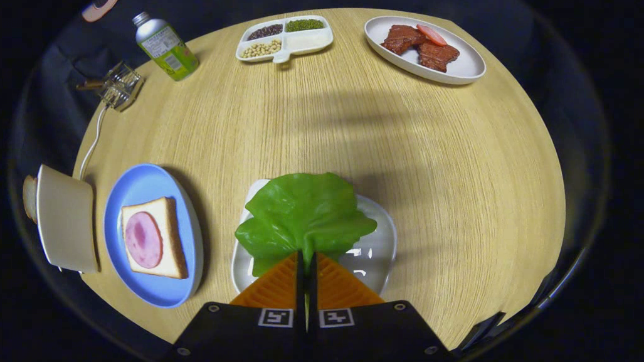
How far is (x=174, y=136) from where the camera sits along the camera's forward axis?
0.750 feet

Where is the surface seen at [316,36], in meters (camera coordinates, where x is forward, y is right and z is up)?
(0.249, -0.004, 0.262)

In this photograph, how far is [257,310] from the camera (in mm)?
68

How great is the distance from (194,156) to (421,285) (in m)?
0.30

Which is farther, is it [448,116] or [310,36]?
[310,36]

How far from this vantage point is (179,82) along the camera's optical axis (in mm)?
270

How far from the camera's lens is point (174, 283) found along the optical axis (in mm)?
162

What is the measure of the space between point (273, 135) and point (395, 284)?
0.21 m

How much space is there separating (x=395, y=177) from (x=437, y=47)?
25.9cm

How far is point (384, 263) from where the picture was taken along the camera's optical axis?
0.16m

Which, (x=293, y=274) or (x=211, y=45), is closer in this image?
(x=293, y=274)

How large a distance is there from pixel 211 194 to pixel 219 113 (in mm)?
123

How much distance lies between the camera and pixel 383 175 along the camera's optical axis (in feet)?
0.61

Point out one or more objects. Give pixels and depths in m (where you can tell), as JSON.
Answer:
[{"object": "green-labelled bottle", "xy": [165, 46], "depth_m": 0.180}, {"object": "cream toaster", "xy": [66, 219]}, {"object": "leafy greens", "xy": [303, 212], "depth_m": 0.153}, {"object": "blue plate", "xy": [142, 186], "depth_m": 0.197}, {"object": "white tray", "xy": [379, 251], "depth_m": 0.163}]

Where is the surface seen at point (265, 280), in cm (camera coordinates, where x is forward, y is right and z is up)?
(10.1, -3.1, -6.6)

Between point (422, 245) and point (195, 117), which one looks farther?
point (195, 117)

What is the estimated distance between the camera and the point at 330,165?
0.637 feet

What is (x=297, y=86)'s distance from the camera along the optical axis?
0.749ft
